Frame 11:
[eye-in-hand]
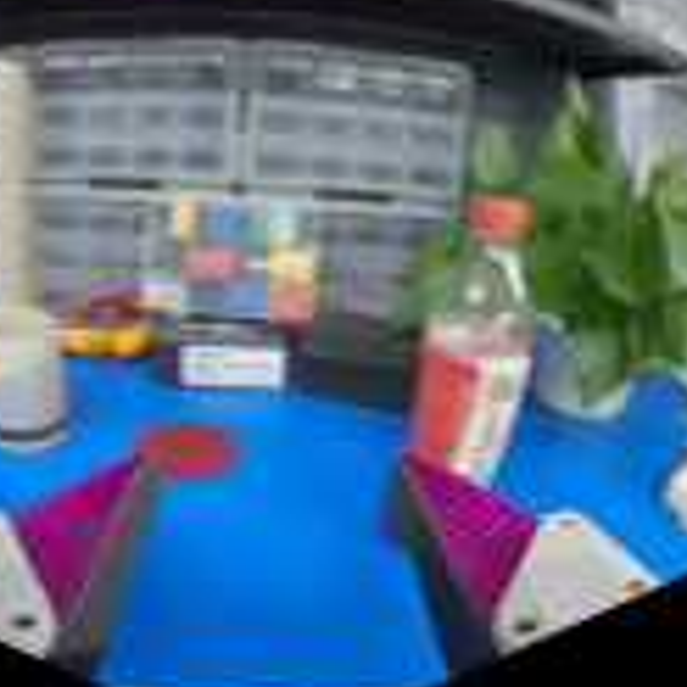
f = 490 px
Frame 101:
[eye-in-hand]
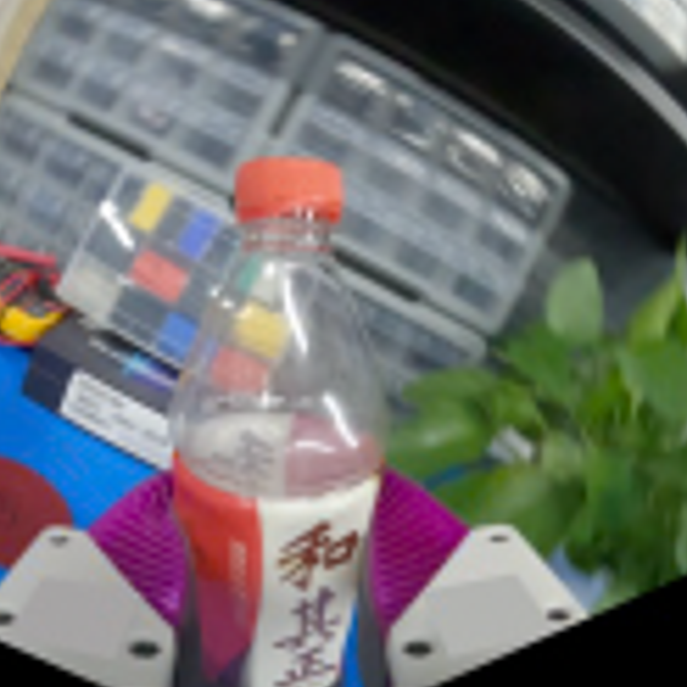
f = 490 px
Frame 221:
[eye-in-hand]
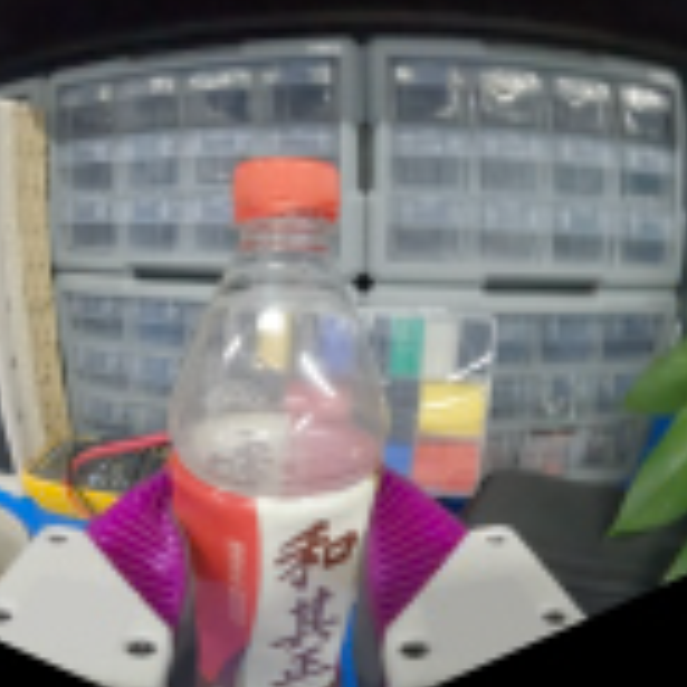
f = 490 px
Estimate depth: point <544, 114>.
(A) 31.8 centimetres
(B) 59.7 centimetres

A

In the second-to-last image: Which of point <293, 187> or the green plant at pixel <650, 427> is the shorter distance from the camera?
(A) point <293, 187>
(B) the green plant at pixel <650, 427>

A

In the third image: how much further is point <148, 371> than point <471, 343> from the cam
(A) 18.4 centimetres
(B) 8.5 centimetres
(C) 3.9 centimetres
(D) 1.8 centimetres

B

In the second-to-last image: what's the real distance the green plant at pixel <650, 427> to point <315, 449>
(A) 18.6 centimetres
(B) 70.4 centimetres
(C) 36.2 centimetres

C

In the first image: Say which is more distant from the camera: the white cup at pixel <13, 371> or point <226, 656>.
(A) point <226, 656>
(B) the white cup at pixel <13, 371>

B

